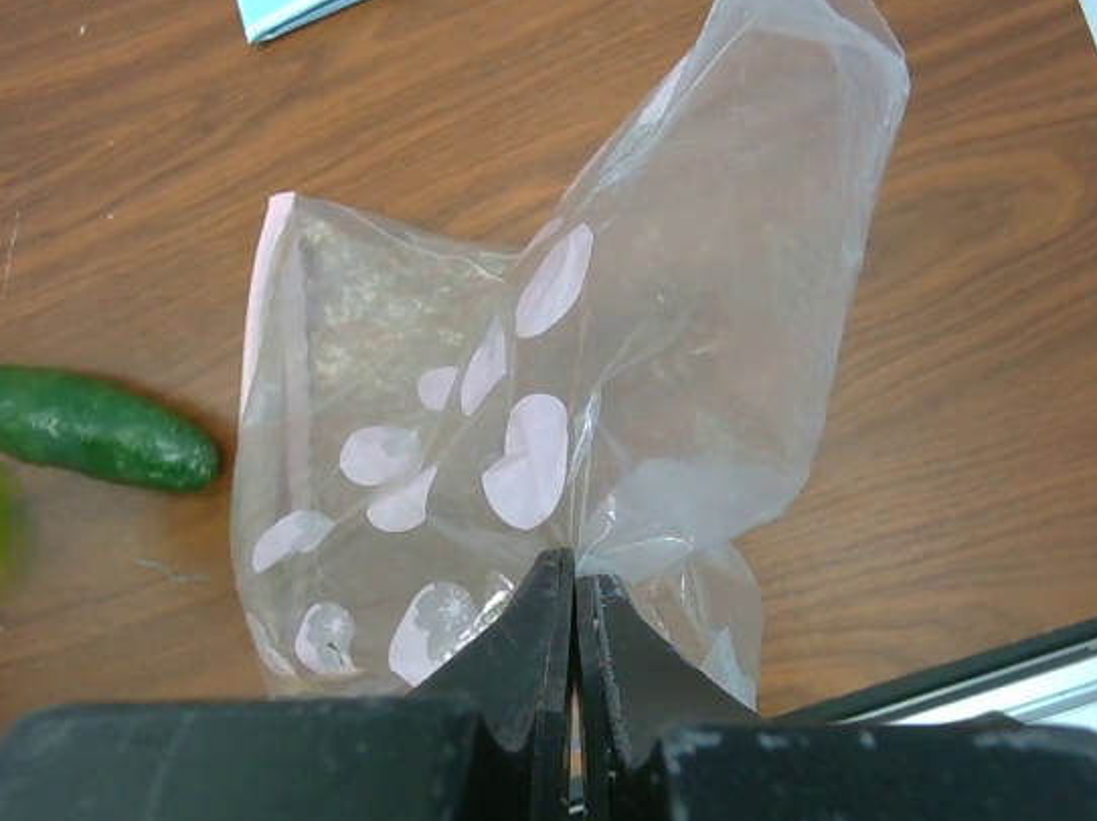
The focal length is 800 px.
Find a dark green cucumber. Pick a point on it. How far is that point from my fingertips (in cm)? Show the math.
Where the fingertips would meet: at (575, 569), depth ~ 14.9 cm
Dark green cucumber: at (55, 419), depth ~ 36.3 cm
Forward = object depth - fingertip depth = 36.3 - 14.9 = 21.4 cm
Right of the fingertips ~ -24.2 cm
Down from the fingertips ~ -4.3 cm
Total distance = sqrt(forward**2 + right**2 + down**2) = sqrt(21.4**2 + (-24.2)**2 + (-4.3)**2) = 32.6 cm
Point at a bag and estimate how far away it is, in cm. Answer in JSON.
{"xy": [460, 409], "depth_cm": 34.9}
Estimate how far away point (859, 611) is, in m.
0.357
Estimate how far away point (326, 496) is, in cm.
36.0
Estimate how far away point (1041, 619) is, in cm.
34.8
